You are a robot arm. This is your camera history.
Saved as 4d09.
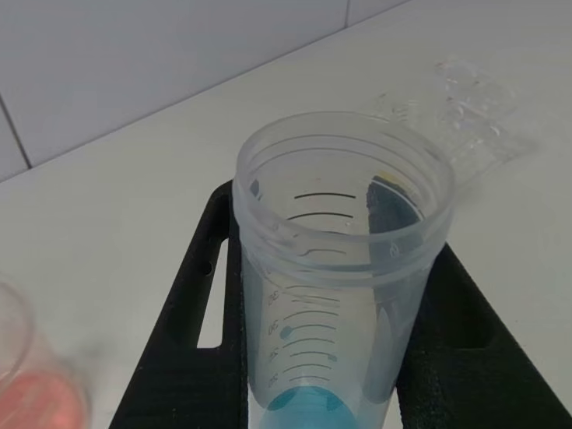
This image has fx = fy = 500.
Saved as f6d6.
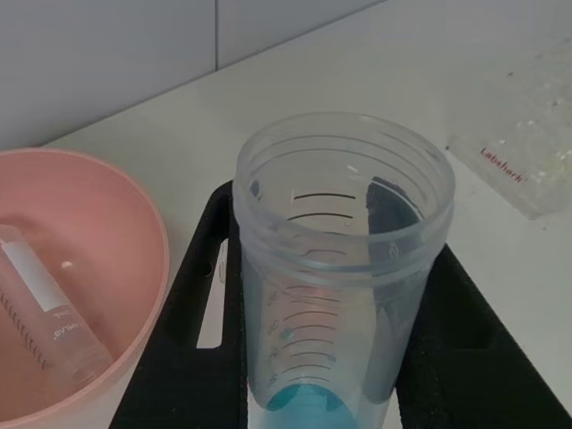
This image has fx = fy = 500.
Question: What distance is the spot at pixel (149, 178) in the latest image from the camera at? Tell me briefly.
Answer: It's roughly 370 mm from the lens.

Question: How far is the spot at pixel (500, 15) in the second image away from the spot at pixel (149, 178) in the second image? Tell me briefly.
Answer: Close to 411 mm.

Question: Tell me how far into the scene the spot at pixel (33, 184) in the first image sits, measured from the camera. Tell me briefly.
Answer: 420 mm.

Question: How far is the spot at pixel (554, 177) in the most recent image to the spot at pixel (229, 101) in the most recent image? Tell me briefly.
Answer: Close to 268 mm.

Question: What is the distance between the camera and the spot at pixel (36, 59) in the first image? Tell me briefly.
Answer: The spot at pixel (36, 59) in the first image sits about 385 mm away.

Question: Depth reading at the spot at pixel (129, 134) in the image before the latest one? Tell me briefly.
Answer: Roughly 468 mm.

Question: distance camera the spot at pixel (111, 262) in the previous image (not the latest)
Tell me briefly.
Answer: The depth is 371 mm.

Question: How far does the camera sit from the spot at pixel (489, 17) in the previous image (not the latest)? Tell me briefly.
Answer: Approximately 644 mm.

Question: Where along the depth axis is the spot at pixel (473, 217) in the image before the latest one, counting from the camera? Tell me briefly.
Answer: I'd say 416 mm.

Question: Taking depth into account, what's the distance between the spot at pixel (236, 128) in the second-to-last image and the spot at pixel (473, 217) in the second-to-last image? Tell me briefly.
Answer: About 227 mm apart.

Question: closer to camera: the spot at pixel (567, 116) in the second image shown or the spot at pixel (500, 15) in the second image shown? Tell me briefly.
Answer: The spot at pixel (567, 116) in the second image shown is nearer.

